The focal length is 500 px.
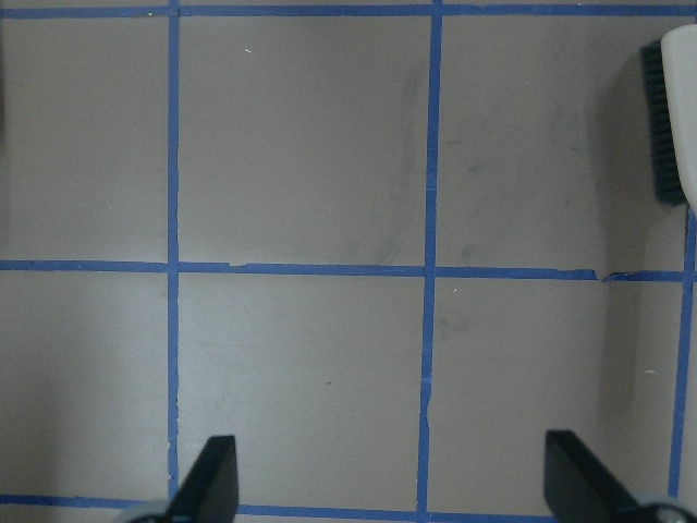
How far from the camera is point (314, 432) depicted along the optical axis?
0.488 metres

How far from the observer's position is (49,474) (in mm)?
502

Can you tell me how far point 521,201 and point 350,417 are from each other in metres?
0.261

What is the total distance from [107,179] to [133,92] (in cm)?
8.6

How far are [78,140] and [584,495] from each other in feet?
1.663

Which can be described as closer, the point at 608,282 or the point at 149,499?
the point at 608,282

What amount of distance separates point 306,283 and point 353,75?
19.8 cm

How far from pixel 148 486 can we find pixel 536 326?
16.13 inches

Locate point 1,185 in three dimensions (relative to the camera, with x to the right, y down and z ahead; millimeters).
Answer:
(-341, -70, 483)

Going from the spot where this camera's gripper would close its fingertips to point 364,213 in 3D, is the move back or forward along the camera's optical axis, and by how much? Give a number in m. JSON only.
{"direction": "forward", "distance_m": 0.313}

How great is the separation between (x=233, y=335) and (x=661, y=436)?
41.9 cm

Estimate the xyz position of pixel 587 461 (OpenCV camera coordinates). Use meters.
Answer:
(0.058, 0.051, 0.125)

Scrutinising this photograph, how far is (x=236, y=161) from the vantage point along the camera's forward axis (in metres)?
0.474

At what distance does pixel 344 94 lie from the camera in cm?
46.6

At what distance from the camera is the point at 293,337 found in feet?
1.584

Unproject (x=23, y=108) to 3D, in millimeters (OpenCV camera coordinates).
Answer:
(-316, -143, 477)

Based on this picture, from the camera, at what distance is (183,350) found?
488 mm

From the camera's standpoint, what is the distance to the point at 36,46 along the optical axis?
0.473 metres

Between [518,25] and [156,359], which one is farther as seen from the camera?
[156,359]

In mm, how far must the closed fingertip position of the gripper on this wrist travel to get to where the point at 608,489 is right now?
66

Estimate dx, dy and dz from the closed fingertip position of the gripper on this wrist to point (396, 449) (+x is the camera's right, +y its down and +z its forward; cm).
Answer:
(3.0, 12.5, 32.6)

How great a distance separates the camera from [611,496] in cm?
11.1

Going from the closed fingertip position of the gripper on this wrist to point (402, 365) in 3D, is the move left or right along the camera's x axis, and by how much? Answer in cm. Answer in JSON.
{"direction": "right", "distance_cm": 3.4}

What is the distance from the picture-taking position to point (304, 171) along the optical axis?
472mm
